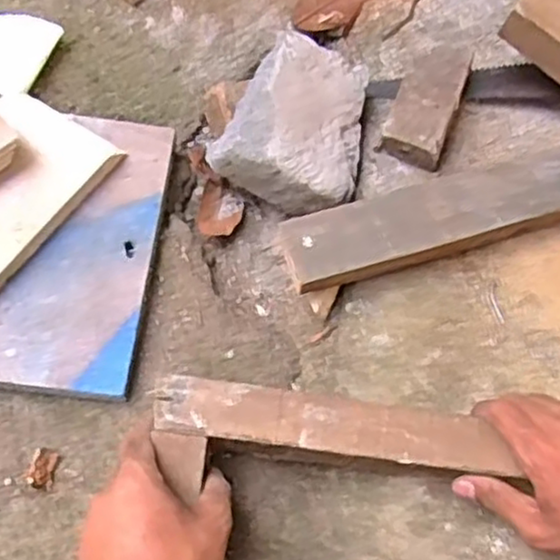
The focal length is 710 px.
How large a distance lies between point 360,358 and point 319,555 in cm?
15.2

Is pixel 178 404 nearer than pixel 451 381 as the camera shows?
Yes

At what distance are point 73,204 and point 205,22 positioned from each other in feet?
0.84

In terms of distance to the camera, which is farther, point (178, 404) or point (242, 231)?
point (242, 231)

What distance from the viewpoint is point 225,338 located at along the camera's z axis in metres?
0.57

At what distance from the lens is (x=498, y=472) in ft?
1.56

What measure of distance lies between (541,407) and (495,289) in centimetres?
13.9

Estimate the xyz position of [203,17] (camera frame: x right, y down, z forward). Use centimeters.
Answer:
(-7.6, -26.2, 71.3)

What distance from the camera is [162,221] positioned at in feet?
2.00

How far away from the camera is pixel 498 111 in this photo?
666 millimetres

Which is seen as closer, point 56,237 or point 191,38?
point 56,237

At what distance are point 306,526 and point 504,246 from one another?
0.29m

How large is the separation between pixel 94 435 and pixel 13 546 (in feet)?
0.30

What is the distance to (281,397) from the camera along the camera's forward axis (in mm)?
487

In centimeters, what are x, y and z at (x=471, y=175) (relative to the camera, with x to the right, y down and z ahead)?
(15.8, -8.6, 59.0)

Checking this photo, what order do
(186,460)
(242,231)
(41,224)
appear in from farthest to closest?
(242,231) → (41,224) → (186,460)

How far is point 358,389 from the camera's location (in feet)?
1.84

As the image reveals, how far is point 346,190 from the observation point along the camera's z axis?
61.0cm

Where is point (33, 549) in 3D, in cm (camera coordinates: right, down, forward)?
(-17.0, 18.5, 48.9)

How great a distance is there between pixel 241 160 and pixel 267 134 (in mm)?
29

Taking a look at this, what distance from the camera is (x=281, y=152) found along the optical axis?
58.8 cm

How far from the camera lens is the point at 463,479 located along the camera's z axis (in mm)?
486

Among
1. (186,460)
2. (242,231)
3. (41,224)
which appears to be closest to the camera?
(186,460)
